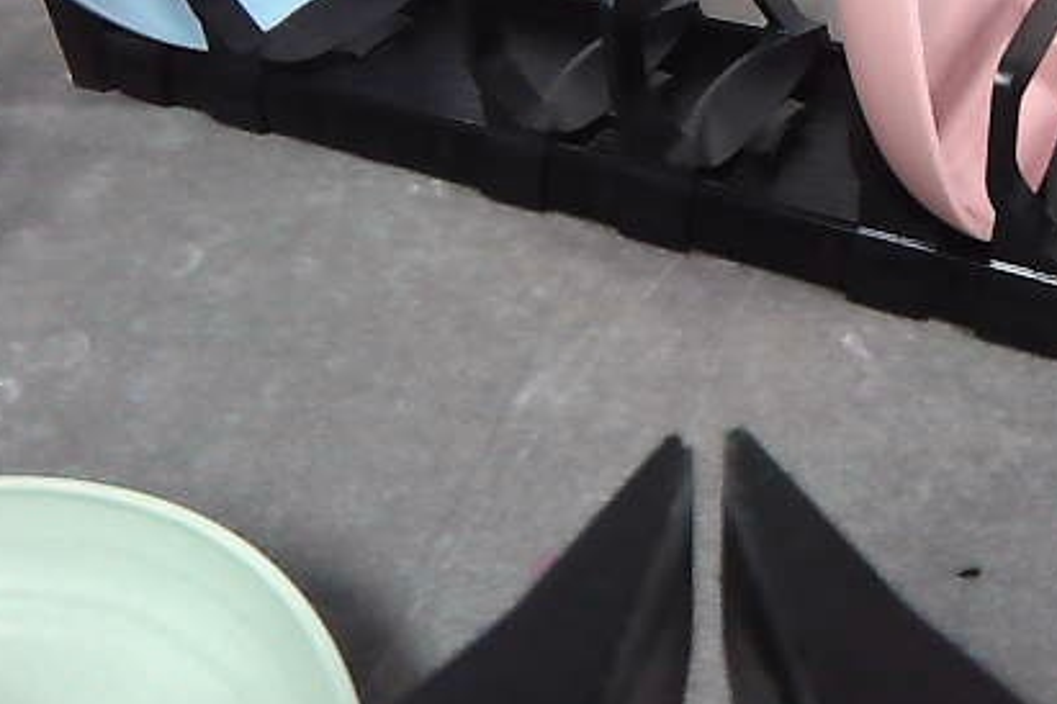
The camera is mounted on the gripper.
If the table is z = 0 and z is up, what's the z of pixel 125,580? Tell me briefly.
Its height is 0.7 in.
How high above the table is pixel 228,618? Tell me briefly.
It's 0.7 in up.
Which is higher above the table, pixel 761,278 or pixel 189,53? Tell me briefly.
It's pixel 189,53.
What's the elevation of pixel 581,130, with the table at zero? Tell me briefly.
Its height is 0.7 in.
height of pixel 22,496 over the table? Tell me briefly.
It's 1.0 in up.
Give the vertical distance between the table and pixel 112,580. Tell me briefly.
It's 0.7 in up.
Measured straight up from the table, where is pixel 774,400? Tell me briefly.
It's 0.0 in up.
